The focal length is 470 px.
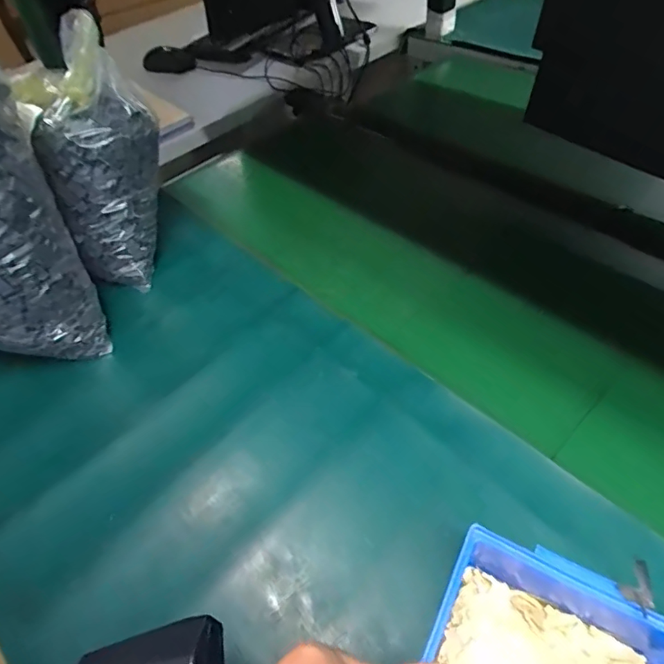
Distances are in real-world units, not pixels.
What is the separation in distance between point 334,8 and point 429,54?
228 mm

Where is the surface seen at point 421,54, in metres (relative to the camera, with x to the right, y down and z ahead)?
(0.195, -0.605, 1.016)

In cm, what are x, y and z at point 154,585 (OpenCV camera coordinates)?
(-12.6, 18.0, 33.9)

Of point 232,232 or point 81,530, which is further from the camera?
point 232,232

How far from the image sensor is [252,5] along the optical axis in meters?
0.827

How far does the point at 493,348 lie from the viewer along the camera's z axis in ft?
1.960

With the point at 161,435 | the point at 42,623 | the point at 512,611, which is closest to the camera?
the point at 512,611

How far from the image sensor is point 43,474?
0.395 m

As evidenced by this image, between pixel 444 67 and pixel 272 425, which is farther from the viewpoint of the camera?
pixel 444 67

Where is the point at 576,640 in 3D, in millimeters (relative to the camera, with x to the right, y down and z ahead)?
(142, 179, 283)

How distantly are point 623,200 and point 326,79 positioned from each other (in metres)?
0.601

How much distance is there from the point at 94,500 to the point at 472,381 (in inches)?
16.76

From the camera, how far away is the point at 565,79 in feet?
1.626

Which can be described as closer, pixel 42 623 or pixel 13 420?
pixel 42 623

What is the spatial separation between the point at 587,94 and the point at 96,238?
525 millimetres

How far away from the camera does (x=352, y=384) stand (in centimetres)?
41.7

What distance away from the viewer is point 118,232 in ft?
1.595

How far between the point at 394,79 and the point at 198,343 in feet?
2.738

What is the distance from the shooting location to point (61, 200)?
0.447m

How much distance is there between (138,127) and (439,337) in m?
0.399

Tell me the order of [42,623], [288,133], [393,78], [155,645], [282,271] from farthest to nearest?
[393,78], [288,133], [282,271], [42,623], [155,645]

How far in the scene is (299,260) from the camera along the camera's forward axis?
55.0cm

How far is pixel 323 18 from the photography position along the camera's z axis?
0.928 m
